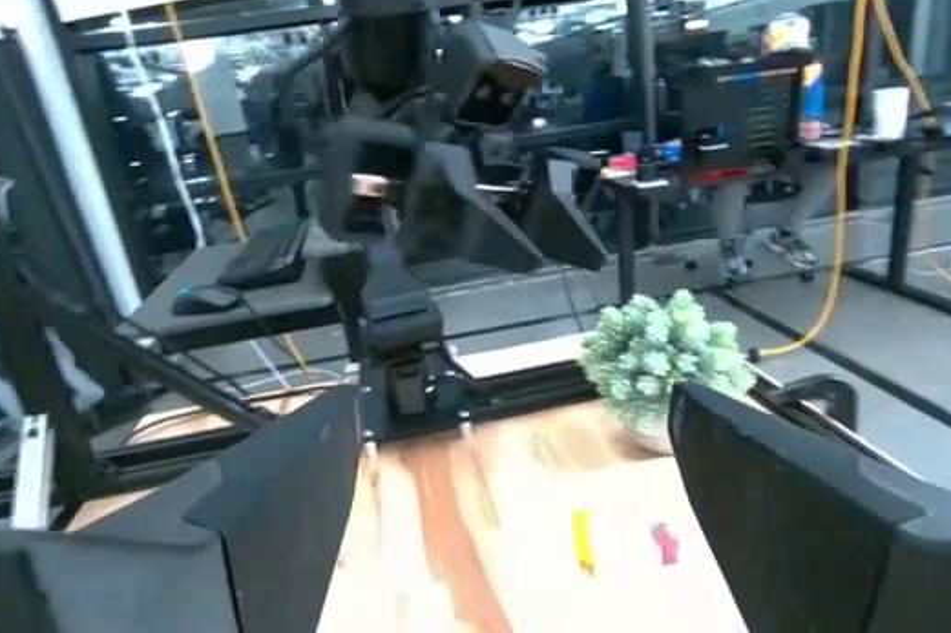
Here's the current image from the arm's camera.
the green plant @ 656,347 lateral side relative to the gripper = right
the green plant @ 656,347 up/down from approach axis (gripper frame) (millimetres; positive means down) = 164
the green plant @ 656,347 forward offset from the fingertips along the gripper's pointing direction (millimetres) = 379
